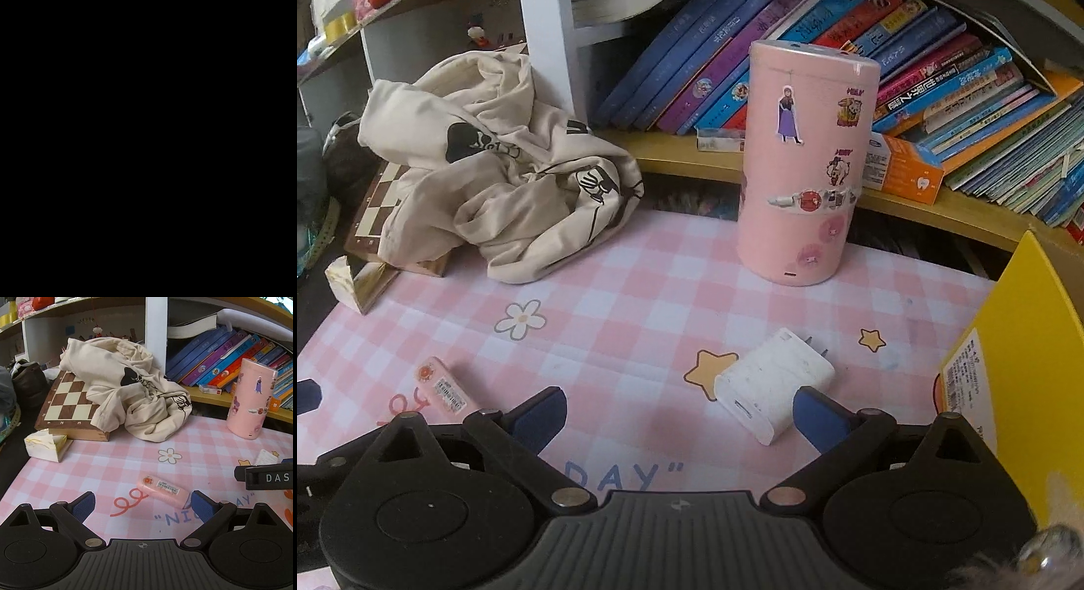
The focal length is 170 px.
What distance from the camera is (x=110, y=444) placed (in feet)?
0.963

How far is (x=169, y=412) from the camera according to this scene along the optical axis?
13.50 inches

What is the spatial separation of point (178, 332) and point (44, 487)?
399 millimetres

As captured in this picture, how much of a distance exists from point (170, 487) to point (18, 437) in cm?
29.6

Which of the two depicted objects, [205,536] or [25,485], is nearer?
[205,536]

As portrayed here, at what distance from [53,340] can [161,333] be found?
0.464 m

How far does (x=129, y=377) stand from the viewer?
0.274 metres

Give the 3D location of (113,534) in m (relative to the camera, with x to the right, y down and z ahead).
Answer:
(-0.038, 0.103, 0.169)

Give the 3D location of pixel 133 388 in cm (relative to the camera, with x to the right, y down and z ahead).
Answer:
(-2.2, -9.2, 27.2)

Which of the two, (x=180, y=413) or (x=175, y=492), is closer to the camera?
(x=175, y=492)

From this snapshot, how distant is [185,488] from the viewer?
22.3 centimetres

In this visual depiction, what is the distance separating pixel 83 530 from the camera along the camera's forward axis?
0.216ft

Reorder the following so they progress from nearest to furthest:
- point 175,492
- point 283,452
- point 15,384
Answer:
point 175,492 → point 15,384 → point 283,452

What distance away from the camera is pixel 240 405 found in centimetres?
29.9

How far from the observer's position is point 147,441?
0.304m

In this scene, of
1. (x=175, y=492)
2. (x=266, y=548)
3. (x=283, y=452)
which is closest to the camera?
(x=266, y=548)

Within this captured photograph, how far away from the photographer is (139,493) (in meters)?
0.216

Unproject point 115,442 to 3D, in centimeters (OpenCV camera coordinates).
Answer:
(-5.5, -0.1, 29.9)

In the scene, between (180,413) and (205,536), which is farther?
(180,413)

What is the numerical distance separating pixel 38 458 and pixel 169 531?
24.9cm

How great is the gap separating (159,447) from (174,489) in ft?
0.339

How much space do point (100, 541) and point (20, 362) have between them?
17.70 inches

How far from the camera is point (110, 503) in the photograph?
20.2 centimetres
